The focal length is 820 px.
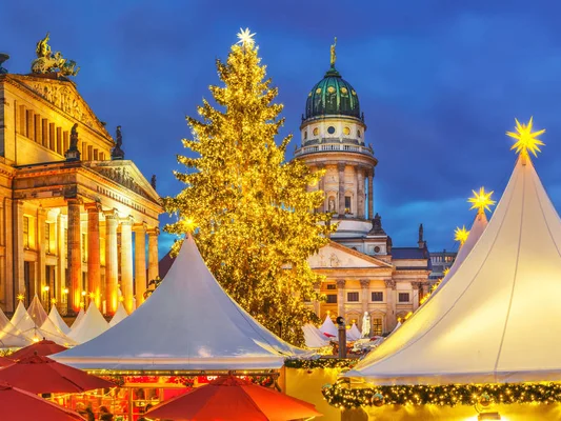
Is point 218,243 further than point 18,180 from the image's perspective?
No

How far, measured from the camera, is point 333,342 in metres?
46.6

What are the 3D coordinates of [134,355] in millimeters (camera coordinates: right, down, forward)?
(-2848, 2818, 15911)

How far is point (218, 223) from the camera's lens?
2770 centimetres

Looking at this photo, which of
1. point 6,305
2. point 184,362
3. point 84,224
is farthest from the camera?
point 84,224

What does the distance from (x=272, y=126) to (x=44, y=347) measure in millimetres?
10714

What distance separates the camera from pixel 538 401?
11.0 metres

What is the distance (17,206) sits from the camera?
49888 millimetres

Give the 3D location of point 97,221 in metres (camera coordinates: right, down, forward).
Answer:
(-11.56, 0.70, 51.61)

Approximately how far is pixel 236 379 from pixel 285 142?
1837cm

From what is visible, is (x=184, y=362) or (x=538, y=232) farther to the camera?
(x=184, y=362)

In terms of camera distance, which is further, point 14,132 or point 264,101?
point 14,132

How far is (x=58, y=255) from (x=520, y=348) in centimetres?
4920

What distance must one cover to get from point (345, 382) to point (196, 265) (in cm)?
645

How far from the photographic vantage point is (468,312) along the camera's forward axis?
1194cm

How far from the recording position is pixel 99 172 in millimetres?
51456

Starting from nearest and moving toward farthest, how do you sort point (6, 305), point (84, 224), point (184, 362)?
point (184, 362)
point (6, 305)
point (84, 224)

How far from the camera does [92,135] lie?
204ft

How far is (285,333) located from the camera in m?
27.7

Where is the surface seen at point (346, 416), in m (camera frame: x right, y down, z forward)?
(0.95, 2.95, 11.67)

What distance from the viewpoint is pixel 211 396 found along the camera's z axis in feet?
38.7

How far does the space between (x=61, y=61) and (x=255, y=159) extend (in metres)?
34.0

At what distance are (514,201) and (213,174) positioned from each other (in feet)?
51.8
